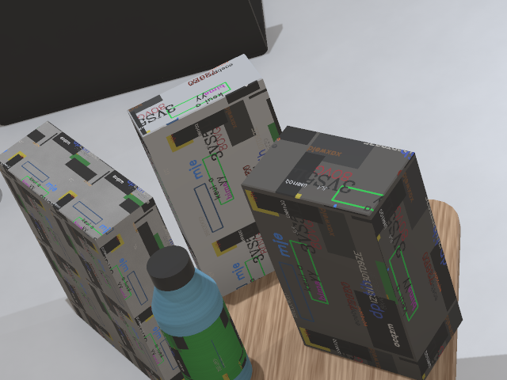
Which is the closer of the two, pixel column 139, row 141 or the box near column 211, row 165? the box near column 211, row 165
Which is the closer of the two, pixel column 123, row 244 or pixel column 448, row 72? pixel column 123, row 244
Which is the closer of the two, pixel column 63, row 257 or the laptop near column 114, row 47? pixel column 63, row 257
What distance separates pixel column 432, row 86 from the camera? about 158 centimetres
